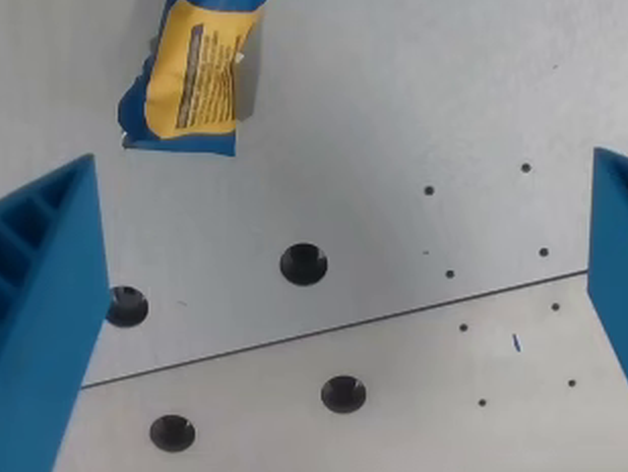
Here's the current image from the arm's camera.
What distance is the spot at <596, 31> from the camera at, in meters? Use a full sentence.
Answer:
The range from the camera to the spot at <596, 31> is 0.422 meters.
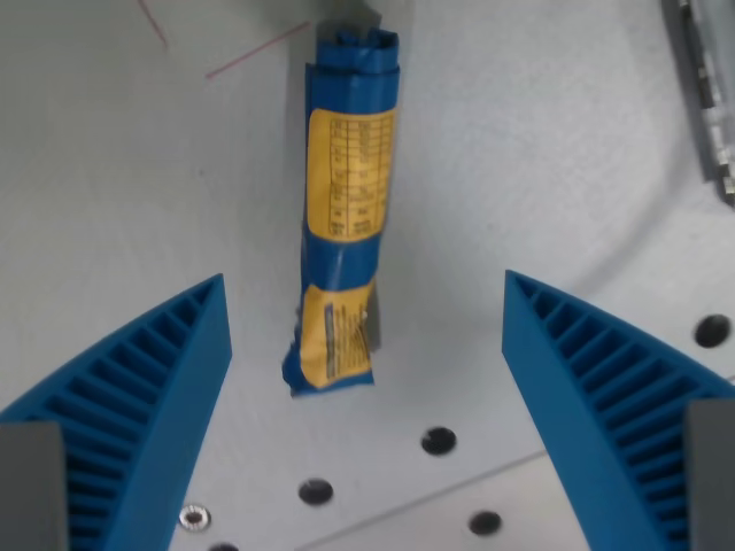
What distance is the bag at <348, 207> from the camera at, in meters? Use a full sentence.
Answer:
The range from the camera to the bag at <348, 207> is 0.261 meters.
